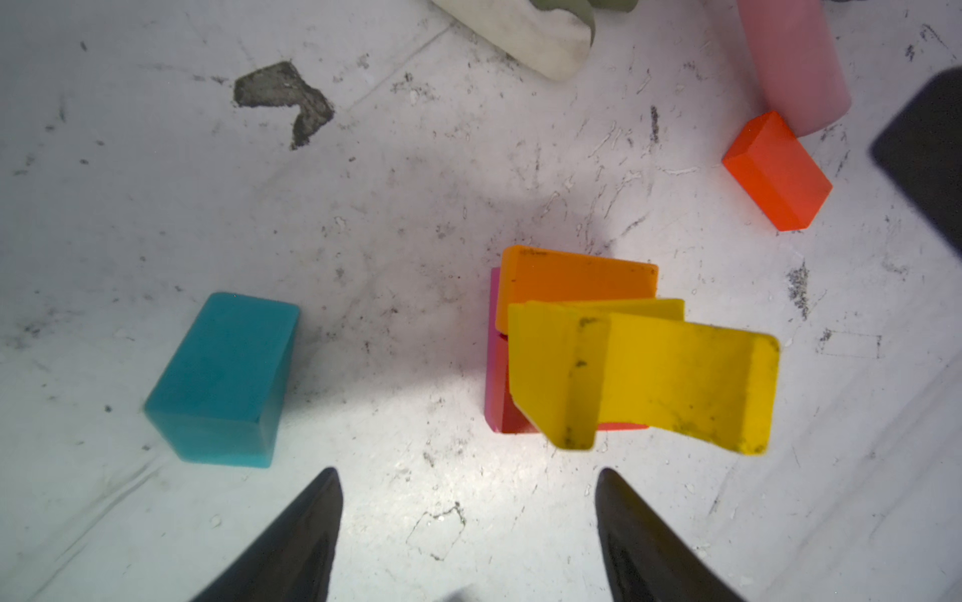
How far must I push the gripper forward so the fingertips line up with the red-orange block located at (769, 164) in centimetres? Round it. 10 cm.
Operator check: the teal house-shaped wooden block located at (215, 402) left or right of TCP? Left.
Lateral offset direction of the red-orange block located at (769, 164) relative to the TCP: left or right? Right.
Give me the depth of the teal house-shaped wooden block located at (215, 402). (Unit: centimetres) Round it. 10 cm.
